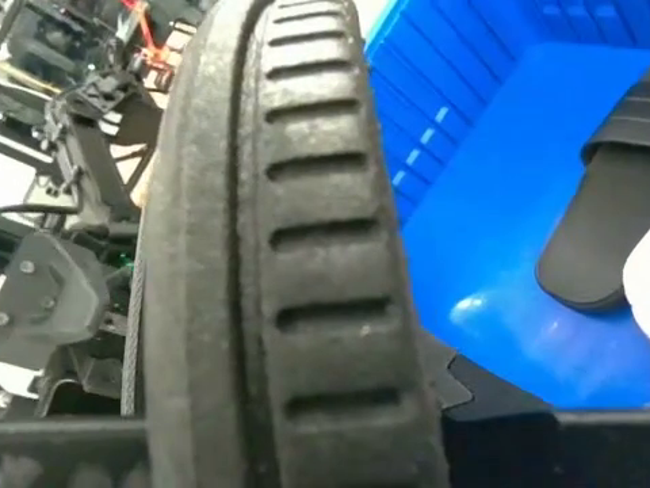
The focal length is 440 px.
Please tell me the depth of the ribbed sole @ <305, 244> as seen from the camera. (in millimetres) About 53mm
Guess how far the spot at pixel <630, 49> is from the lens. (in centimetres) About 47.8cm
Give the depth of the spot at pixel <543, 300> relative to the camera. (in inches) About 17.5in
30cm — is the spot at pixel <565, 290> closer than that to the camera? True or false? False
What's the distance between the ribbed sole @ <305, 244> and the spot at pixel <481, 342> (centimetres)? About 46.5cm
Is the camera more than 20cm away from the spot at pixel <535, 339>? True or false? True
